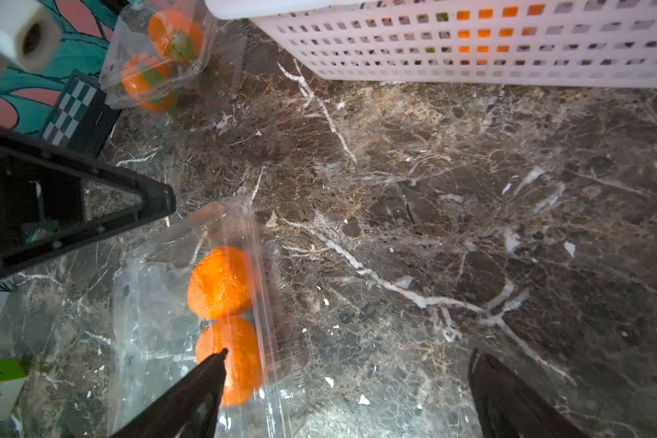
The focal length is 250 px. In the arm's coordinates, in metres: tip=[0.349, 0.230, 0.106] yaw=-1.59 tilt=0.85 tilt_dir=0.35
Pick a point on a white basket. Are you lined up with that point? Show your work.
White basket: at (595, 43)
Spot straight below the gripper: (396, 340)
Error right in the image ≈ 0.120 m
Error up in the image ≈ 0.141 m
Image right, in the arm's axes = (cos(yaw), sin(yaw)) = (cos(-1.59), sin(-1.59)) = (-0.019, -1.000)
Image up, in the arm's axes = (-sin(yaw), cos(yaw)) = (1.000, -0.019)
Move = error right × image right + error up × image up = 0.120 × (-0.019, -1.000) + 0.141 × (1.000, -0.019) = (0.139, -0.123) m
Target = tip + move = (0.349, 0.230) + (0.139, -0.123) = (0.488, 0.107) m
Length of the move = √(0.139² + (-0.123)²) = 0.186 m
Lined up (within 0.02 m)? 0.186 ≥ 0.02, so no
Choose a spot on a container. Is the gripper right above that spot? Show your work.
Container: at (159, 329)
Spot straight below the gripper: (396, 340)
Error right in the image ≈ -0.259 m
Error up in the image ≈ -0.002 m
Image right, in the arm's axes = (cos(yaw), sin(yaw)) = (cos(-1.59), sin(-1.59)) = (-0.019, -1.000)
Image up, in the arm's axes = (-sin(yaw), cos(yaw)) = (1.000, -0.019)
Move = error right × image right + error up × image up = -0.259 × (-0.019, -1.000) + (-0.002) × (1.000, -0.019) = (0.003, 0.259) m
Target = tip + move = (0.349, 0.230) + (0.003, 0.259) = (0.352, 0.489) m
Length of the move = √(0.003² + 0.259²) = 0.259 m
Lined up (within 0.02 m)? 0.259 ≥ 0.02, so no
